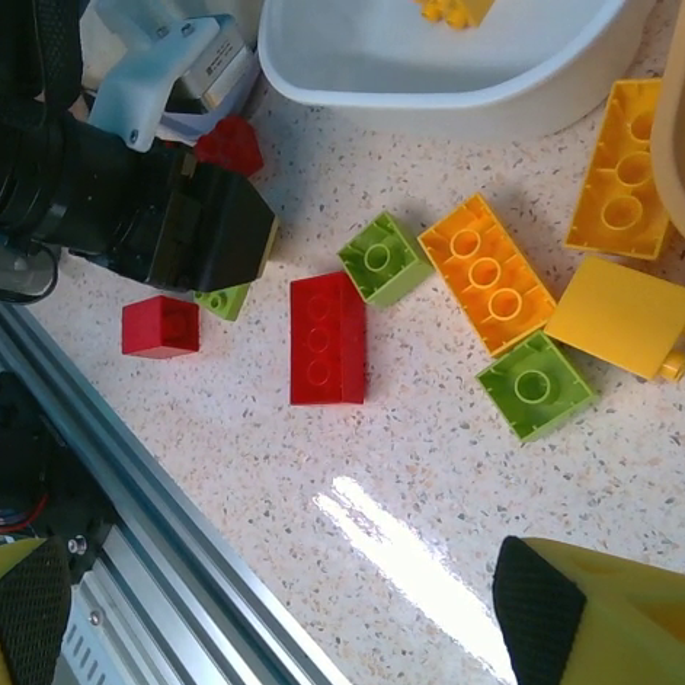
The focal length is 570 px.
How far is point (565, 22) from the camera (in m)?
0.24
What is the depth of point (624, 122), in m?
0.21
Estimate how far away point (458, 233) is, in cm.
24.1
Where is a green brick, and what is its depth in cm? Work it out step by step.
Position in the image: (537, 389)
Endpoints: (511, 352), (562, 422)
Span in pixels = sqrt((562 - 511)**2 + (422 - 352)**2) = 87 px
Physical span ~ 3.2 cm
Depth = focal length * physical span / span in pixels = 570 * 3.2 / 87 = 21.0 cm
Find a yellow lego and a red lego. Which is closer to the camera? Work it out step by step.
Yellow lego: at (624, 316), depth ~ 19.1 cm
Red lego: at (326, 306), depth ~ 28.0 cm
Comparison: 19.1 < 28.0
Answer: yellow lego
